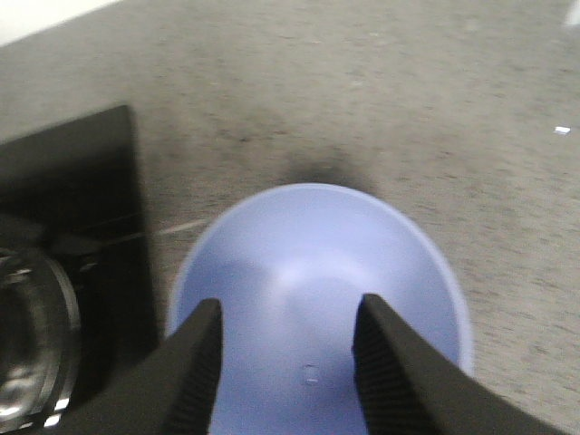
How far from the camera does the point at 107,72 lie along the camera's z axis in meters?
0.395

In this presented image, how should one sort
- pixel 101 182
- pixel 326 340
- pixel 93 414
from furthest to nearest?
pixel 101 182, pixel 326 340, pixel 93 414

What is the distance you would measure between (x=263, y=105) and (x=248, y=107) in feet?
0.039

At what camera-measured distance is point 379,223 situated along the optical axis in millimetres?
249

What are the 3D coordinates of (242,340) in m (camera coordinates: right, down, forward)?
(-0.031, 0.080, 0.268)

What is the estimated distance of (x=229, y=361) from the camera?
0.836 feet

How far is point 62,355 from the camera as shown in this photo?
0.320m

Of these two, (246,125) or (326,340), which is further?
(246,125)

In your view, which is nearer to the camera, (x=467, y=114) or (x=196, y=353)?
(x=196, y=353)

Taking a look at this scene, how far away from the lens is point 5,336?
0.302m

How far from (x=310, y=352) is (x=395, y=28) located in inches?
9.56

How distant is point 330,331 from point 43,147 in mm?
289

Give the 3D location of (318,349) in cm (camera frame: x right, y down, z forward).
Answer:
(1.6, 8.9, 28.1)

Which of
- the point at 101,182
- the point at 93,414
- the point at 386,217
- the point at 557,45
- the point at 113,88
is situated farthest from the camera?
the point at 113,88

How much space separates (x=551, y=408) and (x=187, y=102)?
0.327 metres

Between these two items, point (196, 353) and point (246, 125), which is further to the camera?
point (246, 125)

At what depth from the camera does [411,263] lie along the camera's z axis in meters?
0.253

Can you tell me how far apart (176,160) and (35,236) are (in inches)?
4.66

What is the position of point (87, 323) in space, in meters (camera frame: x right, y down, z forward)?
(-0.152, 0.085, 0.329)

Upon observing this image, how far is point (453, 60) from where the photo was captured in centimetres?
31.9

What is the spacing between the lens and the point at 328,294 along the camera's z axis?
0.943ft

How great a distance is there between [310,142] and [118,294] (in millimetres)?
181

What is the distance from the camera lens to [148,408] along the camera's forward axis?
0.221 ft
